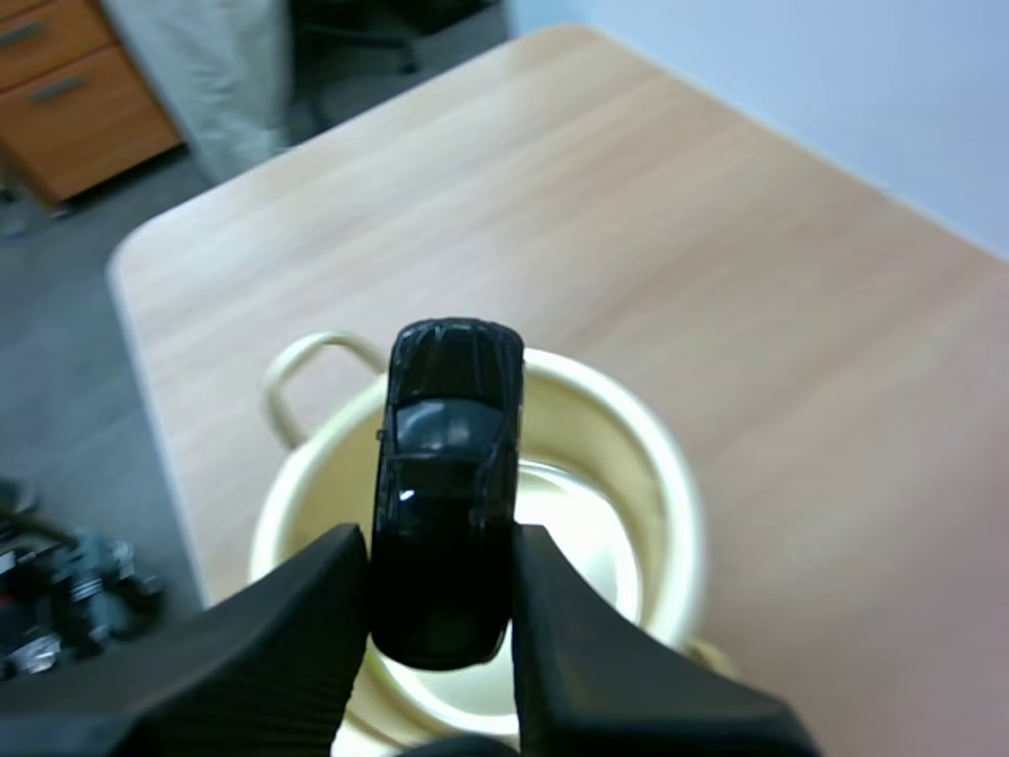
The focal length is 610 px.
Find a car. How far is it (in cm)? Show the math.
Pixel: (446, 488)
Edges: (375, 490), (514, 497)
Size in pixels = √((514 − 375)² + (497 − 490)²) = 139 px
Physical size ≈ 2.6 cm
Distance = focal length × physical size / size in pixels = 610 × 2.6 / 139 = 11.4 cm
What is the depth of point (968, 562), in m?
0.248
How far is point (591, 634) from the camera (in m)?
0.071
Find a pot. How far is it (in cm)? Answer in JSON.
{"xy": [639, 434], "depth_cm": 23.7}
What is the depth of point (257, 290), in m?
0.416
